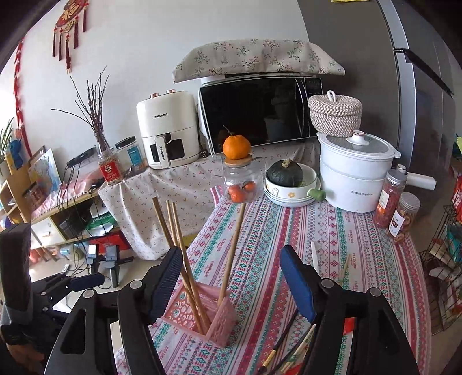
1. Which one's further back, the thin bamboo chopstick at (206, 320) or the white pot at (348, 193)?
The white pot is further away.
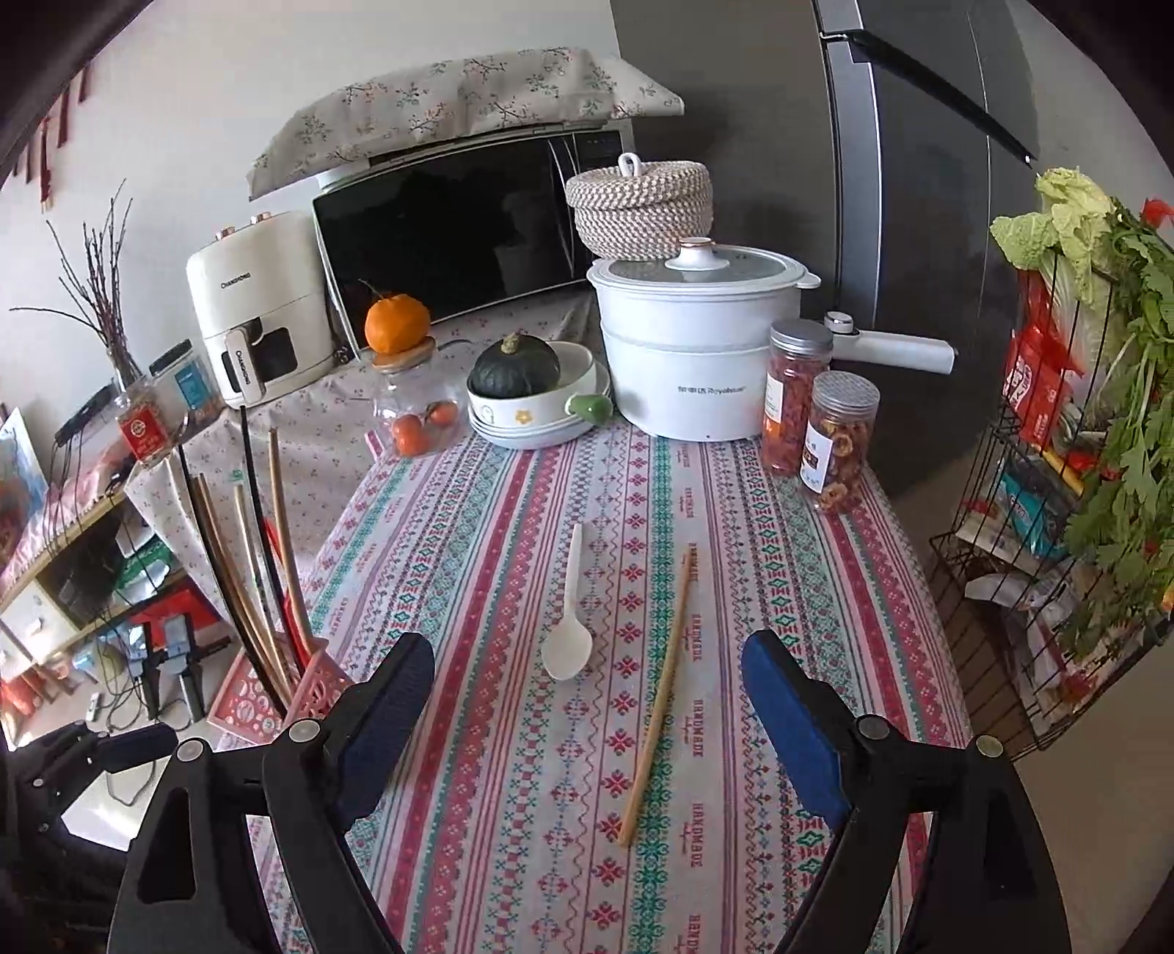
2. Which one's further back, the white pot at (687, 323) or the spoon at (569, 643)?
The white pot is further away.
